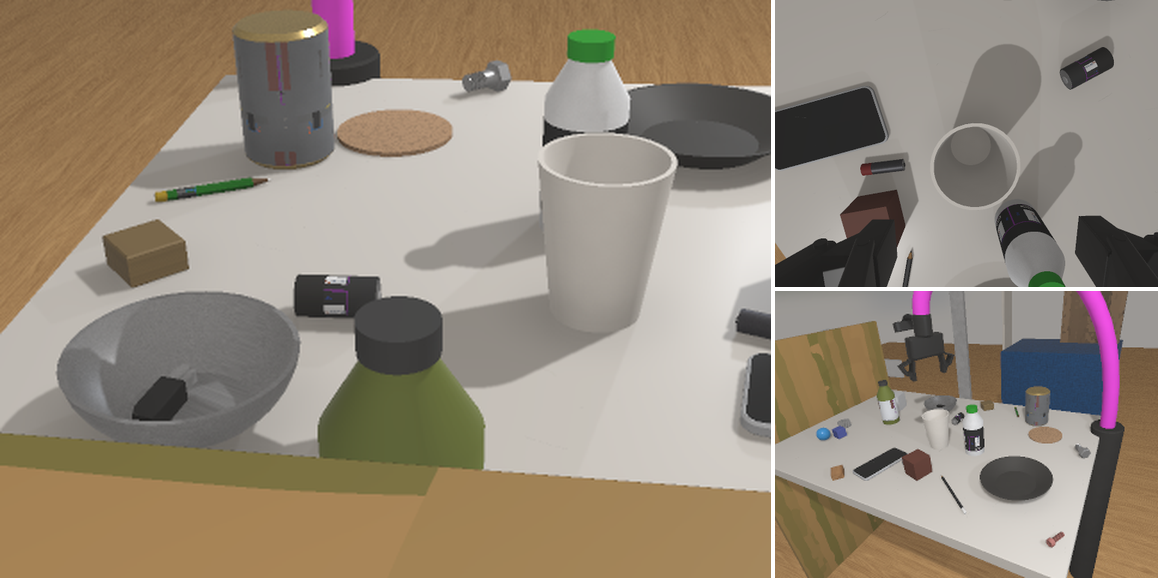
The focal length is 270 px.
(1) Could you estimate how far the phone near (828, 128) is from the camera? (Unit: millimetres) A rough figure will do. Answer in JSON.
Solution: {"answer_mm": 310}
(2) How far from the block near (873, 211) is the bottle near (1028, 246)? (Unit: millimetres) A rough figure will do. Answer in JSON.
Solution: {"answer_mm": 164}
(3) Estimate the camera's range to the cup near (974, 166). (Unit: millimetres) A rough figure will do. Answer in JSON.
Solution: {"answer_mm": 323}
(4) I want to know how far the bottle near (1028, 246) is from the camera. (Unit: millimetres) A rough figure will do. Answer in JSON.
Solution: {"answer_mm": 245}
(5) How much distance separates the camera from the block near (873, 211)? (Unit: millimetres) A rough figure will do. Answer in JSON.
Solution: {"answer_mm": 286}
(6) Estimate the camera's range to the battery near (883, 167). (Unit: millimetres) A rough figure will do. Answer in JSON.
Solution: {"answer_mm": 315}
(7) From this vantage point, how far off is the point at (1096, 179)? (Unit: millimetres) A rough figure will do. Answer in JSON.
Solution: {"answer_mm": 339}
